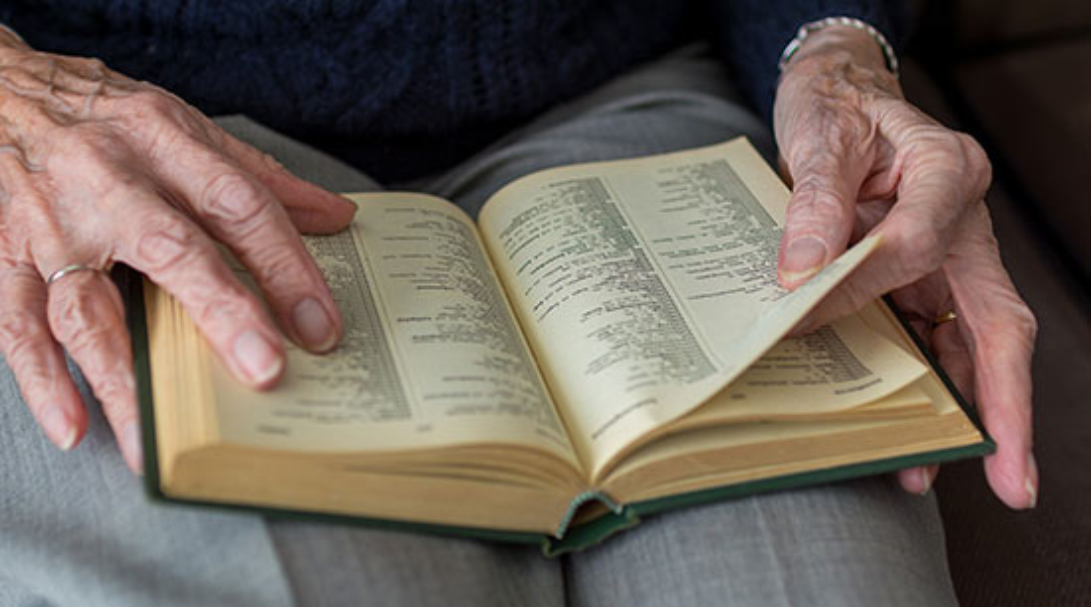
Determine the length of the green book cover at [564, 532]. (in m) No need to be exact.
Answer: 0.23 m
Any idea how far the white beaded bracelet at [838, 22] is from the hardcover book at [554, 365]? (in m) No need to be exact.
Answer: 0.21 m
